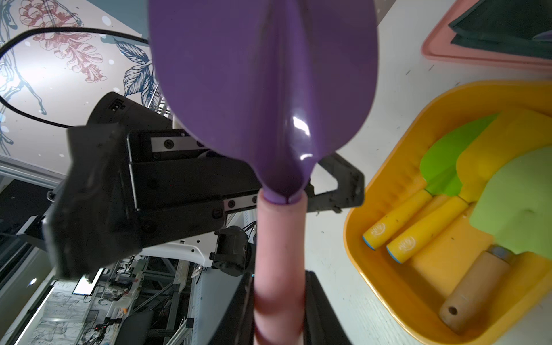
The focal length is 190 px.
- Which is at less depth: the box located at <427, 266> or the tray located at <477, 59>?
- The box.
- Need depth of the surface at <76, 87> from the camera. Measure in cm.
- Close to 49 cm.
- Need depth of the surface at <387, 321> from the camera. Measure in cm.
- I'd say 25 cm.
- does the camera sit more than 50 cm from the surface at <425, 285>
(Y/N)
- N
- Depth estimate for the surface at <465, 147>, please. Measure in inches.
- It's 10 in away.
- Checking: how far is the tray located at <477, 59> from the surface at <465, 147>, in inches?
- They're about 5 in apart.
